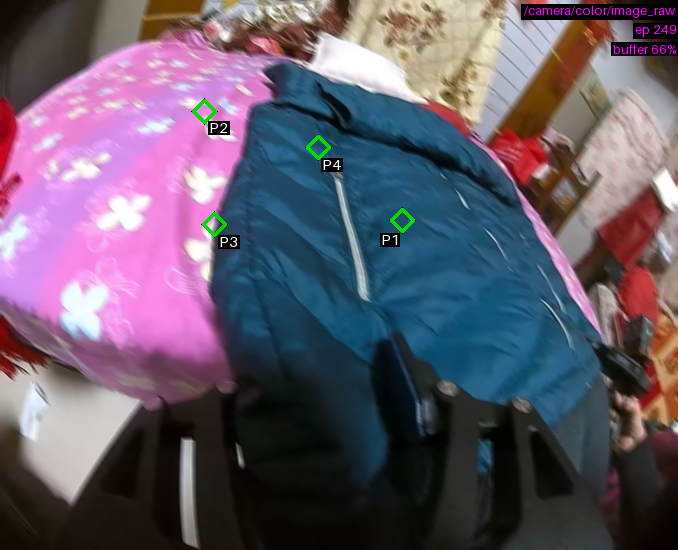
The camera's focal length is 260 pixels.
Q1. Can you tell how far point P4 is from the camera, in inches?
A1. 8.7 inches

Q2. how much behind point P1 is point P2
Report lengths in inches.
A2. 1.2 inches

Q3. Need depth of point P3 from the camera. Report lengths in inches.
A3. 5.8 inches

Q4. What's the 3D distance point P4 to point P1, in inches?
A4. 4.1 inches

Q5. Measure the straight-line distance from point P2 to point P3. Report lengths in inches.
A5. 7.6 inches

